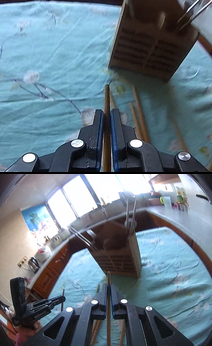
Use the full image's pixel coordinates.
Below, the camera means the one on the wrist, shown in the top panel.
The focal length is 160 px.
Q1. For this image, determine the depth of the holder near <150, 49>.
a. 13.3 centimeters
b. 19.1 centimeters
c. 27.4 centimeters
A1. c

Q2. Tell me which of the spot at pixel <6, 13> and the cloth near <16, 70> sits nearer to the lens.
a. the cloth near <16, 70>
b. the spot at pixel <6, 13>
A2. a

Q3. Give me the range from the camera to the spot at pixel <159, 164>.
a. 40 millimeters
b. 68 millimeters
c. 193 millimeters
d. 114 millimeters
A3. b

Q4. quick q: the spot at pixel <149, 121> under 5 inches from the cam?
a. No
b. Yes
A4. a

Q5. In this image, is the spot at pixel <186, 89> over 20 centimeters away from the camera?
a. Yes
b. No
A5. a

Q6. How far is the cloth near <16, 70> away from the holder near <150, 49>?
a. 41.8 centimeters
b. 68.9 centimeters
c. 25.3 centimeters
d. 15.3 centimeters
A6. c

